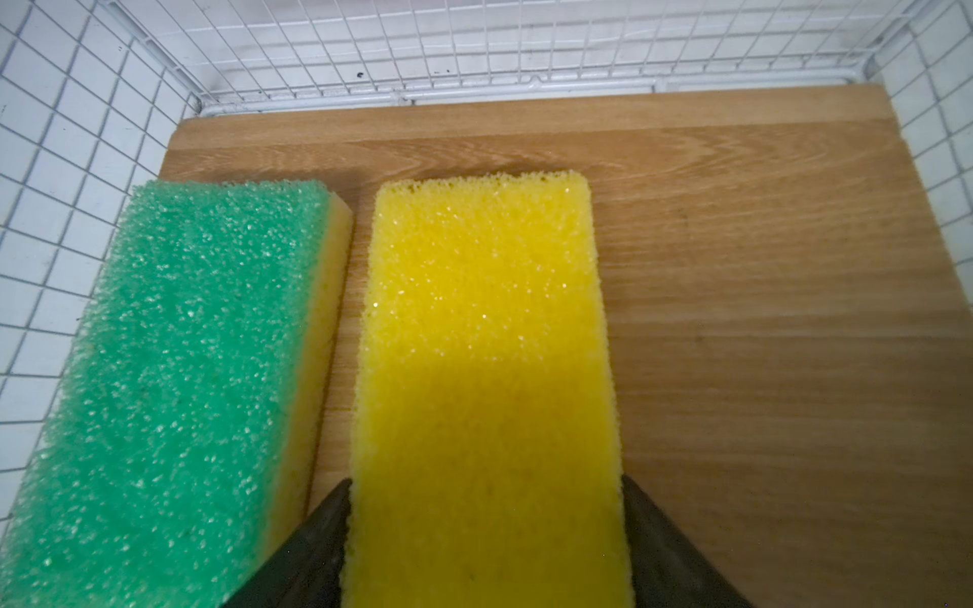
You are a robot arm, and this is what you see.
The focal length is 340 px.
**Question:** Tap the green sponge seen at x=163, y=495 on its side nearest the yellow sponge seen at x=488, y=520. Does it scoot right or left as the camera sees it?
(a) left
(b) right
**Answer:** a

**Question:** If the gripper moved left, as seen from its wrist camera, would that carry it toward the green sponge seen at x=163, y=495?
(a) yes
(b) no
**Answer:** a

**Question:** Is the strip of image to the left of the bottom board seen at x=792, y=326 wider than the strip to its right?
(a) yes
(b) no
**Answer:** a

